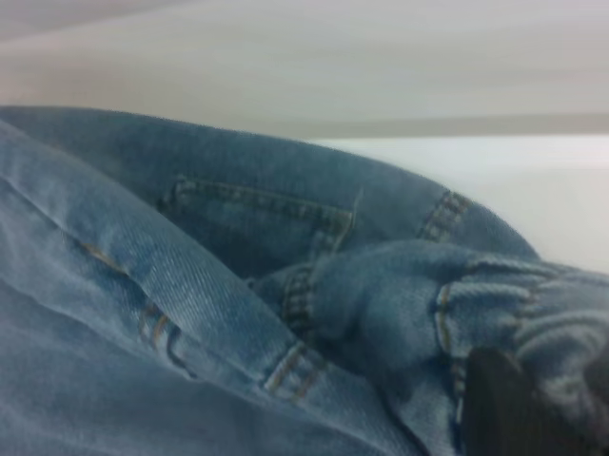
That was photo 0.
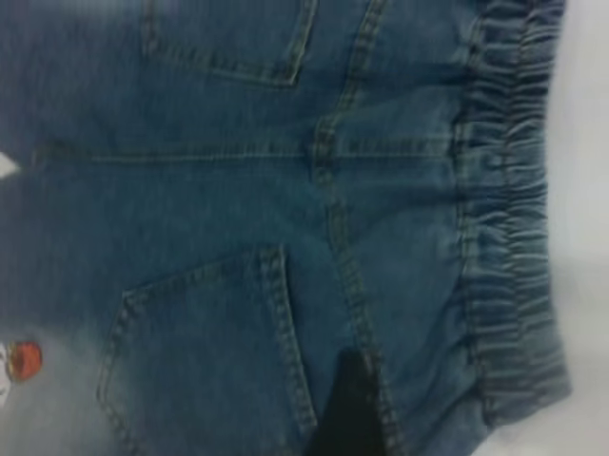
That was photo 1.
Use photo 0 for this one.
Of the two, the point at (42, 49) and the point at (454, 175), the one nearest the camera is the point at (454, 175).
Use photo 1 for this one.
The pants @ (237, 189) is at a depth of 346 mm.
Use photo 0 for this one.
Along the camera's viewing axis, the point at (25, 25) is 423 mm out.
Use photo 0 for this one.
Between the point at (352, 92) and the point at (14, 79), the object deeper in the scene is the point at (14, 79).
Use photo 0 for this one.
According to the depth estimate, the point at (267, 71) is 376 mm from the camera.
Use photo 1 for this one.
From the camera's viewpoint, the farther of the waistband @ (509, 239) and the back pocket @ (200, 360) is the back pocket.
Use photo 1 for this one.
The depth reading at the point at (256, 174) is 342 mm.
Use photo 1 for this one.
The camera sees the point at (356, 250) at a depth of 313 mm.
